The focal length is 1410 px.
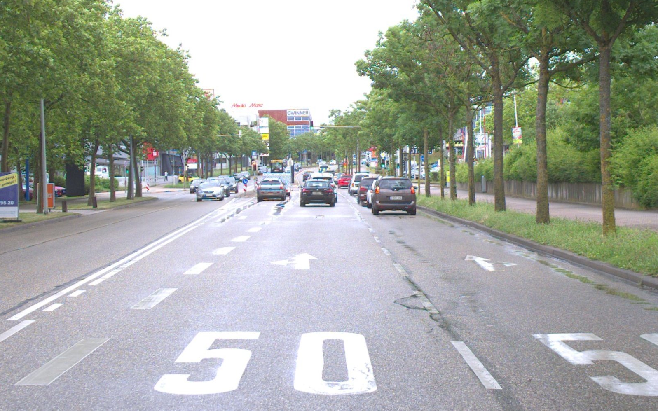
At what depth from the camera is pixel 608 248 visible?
24.8 metres

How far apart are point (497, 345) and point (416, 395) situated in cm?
328

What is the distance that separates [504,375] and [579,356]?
132 cm

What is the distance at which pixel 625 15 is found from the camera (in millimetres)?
26799

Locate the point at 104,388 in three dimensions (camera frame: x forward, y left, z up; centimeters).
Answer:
(1014, 161, -131)

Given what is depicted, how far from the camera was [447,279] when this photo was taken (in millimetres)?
21290

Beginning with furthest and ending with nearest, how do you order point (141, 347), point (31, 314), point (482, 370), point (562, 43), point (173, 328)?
point (562, 43)
point (31, 314)
point (173, 328)
point (141, 347)
point (482, 370)

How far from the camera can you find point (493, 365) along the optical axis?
452 inches

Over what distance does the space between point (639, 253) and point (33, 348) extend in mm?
12630

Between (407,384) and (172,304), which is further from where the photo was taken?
(172,304)

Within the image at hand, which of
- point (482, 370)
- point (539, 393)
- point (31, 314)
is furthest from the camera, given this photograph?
point (31, 314)

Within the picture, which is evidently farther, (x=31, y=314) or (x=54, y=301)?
(x=54, y=301)

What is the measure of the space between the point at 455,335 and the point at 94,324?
374 cm

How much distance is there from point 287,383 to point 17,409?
6.90 feet

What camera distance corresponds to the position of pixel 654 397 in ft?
32.4

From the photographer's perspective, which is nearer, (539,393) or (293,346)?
(539,393)

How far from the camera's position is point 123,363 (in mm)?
11400

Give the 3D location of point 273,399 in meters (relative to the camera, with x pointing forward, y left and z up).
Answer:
(9.59, 0.38, -1.31)

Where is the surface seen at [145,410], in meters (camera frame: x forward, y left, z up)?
(9.21, 1.20, -1.33)

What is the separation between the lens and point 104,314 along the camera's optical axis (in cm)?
1541

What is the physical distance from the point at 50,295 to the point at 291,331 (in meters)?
5.11

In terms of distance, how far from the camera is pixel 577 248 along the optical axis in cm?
2719

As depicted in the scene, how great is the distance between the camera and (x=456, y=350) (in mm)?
12237
